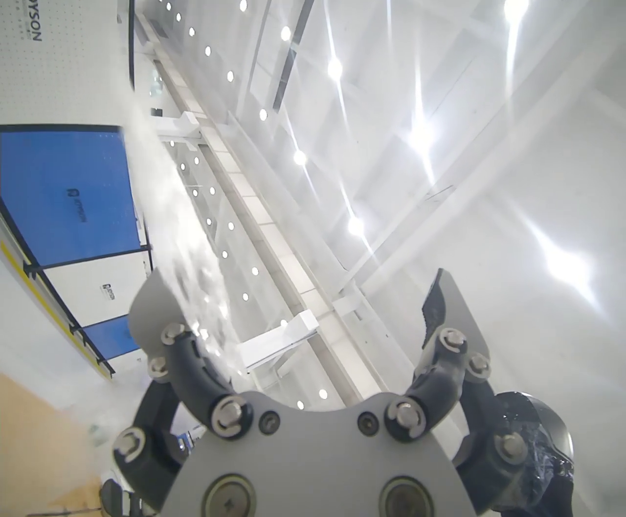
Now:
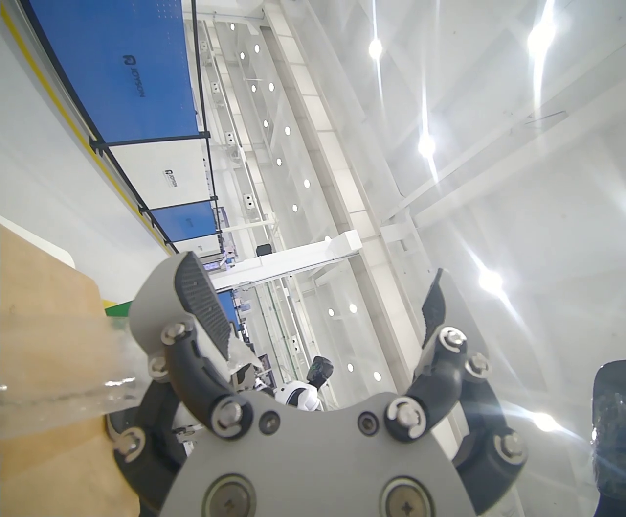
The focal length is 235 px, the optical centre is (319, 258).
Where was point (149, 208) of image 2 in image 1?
[82, 326]
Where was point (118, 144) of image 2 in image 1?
[53, 265]
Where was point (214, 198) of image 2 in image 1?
hidden
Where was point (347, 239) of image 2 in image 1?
[303, 320]
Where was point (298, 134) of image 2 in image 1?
[241, 228]
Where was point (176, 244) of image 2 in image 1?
[110, 361]
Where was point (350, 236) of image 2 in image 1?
[305, 316]
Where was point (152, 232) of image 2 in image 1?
[83, 352]
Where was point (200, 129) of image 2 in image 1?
[142, 243]
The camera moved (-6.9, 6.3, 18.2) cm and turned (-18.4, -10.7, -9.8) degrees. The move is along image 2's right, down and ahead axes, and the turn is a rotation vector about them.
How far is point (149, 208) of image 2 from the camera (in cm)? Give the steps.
Match in image 1: (82, 326)
Lens distortion: too large to triangulate
Depth by eye ≈ 335.3 cm
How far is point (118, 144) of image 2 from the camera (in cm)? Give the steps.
Match in image 1: (53, 265)
Lens distortion: too large to triangulate
Depth by eye ≈ 224.4 cm
